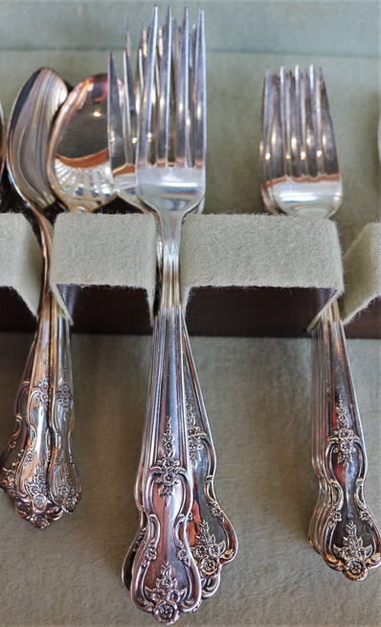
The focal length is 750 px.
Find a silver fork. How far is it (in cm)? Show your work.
Pixel: (196, 410)
Edge pixels: (127, 23), (208, 594)
Size in the image = √((208 - 127)² + (594 - 23)²) = 577 px
True size ≈ 18.3 cm
Depth = focal length · true size / size in the image = 750 · 18.3 / 577 = 23.8 cm
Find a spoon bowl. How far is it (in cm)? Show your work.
Pixel: (82, 149)
Edge pixels: (78, 210), (86, 79)
Size in the image = √((86 - 78)² + (210 - 79)²) = 131 px
True size ≈ 5.2 cm
Depth = focal length · true size / size in the image = 750 · 5.2 / 131 = 29.8 cm
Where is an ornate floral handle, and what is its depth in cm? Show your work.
Pixel: (38, 414)
Edge pixels: (33, 523), (44, 221)
Size in the image = √((44 - 33)² + (523 - 221)²) = 302 px
True size ≈ 9.7 cm
Depth = focal length · true size / size in the image = 750 · 9.7 / 302 = 24.1 cm
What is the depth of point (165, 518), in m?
0.22
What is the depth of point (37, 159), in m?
0.29
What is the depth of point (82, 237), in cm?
23.9
